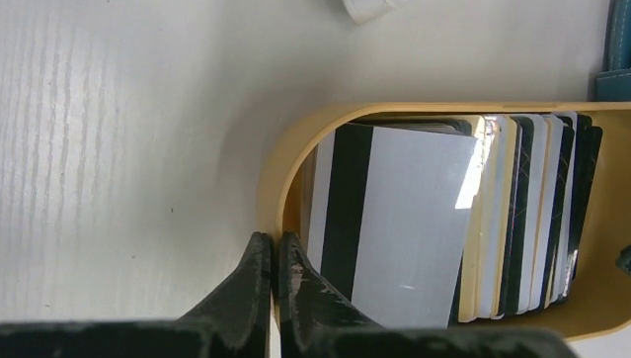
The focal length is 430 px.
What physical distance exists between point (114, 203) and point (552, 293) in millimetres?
193

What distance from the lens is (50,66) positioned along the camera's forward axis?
0.456 feet

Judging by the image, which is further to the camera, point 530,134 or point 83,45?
point 530,134

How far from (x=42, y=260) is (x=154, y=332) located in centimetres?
14.7

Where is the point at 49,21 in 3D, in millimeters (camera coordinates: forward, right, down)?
(137, -89, -53)

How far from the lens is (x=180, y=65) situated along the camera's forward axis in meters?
0.154

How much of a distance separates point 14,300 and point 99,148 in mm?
65

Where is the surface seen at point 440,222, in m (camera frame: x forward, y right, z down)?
(0.153, 0.044, 0.015)

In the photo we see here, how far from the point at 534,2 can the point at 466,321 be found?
5.79 inches

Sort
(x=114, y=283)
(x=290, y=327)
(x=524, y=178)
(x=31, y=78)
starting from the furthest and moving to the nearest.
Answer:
1. (x=524, y=178)
2. (x=114, y=283)
3. (x=31, y=78)
4. (x=290, y=327)

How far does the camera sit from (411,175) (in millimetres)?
150

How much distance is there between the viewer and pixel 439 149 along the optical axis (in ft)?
0.485

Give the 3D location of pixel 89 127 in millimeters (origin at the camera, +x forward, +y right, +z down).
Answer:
(147, -81, -19)

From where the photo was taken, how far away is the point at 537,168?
182 millimetres

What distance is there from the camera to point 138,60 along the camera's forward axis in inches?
5.85

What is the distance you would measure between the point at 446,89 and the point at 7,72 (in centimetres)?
17.2

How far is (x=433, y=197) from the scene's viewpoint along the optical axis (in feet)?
0.496

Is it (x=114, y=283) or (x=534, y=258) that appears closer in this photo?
(x=114, y=283)

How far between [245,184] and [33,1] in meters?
0.096

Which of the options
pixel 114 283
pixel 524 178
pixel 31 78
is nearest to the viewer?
pixel 31 78

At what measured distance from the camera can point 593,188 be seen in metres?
0.214

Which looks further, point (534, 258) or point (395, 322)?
point (534, 258)

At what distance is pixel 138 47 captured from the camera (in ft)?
0.485
